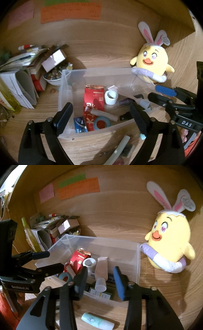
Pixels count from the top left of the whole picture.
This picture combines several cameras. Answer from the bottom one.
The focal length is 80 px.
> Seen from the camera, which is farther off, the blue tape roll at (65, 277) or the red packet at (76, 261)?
The red packet
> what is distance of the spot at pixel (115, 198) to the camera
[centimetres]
Approximately 23.4 centimetres
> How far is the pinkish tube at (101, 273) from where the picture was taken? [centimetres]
Approximately 17.3 centimetres
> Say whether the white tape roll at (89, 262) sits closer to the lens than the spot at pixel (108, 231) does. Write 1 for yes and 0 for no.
1
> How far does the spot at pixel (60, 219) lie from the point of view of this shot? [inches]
Approximately 11.9 inches
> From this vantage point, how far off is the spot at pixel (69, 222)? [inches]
Approximately 11.3 inches
